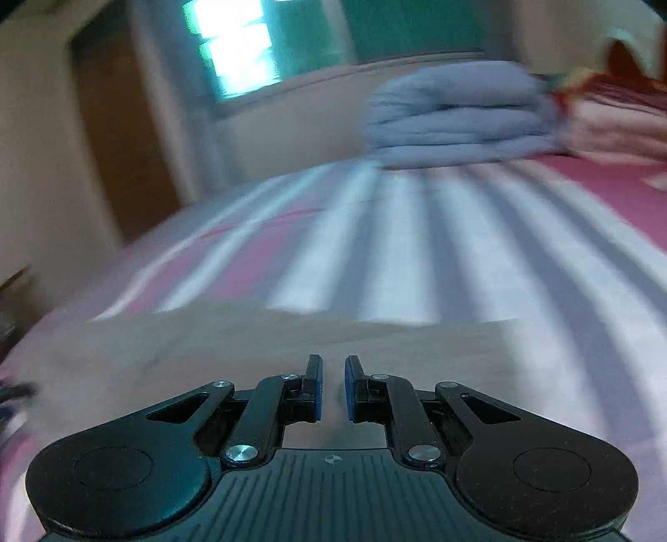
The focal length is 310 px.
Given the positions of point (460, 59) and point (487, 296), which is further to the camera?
point (460, 59)

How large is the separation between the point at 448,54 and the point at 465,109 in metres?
0.959

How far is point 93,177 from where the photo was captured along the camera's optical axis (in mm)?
1597

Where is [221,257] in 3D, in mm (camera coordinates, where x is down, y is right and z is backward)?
(-43, -179, -460)

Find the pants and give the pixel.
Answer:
[292, 338]

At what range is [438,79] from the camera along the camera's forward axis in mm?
584

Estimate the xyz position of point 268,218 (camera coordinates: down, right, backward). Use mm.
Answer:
(-129, -130, -577)

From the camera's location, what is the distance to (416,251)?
320 millimetres

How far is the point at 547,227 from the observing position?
0.298 meters

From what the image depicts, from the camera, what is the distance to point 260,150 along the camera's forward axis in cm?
150.9

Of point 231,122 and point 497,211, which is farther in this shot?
point 231,122

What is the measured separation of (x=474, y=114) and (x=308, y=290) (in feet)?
2.081

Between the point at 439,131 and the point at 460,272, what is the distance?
0.541 metres

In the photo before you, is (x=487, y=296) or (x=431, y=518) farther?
(x=487, y=296)

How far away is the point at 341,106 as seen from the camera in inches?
53.97

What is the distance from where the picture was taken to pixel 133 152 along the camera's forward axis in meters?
1.493

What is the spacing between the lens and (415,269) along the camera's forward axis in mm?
289

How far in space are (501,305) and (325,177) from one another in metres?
0.688
